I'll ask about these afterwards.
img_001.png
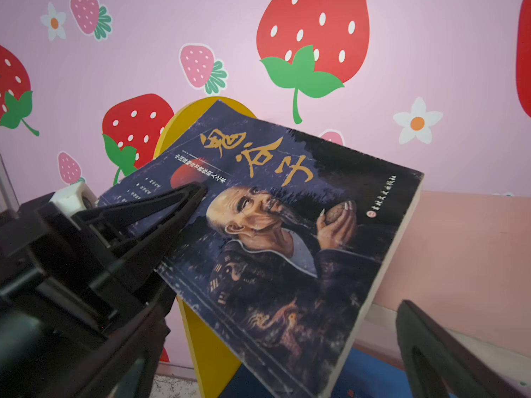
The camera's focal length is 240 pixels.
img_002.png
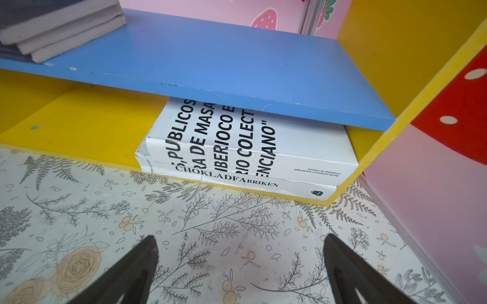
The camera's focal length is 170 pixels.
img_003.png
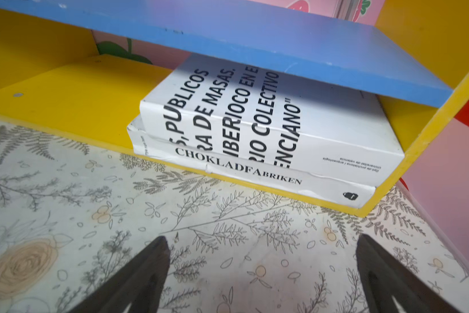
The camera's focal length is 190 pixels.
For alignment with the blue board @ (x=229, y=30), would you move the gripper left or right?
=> left
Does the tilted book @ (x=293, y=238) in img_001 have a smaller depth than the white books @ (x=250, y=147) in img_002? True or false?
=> true
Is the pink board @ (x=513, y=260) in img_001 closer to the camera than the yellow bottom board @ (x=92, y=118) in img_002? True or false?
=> true
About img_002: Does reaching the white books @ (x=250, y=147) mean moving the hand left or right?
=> right
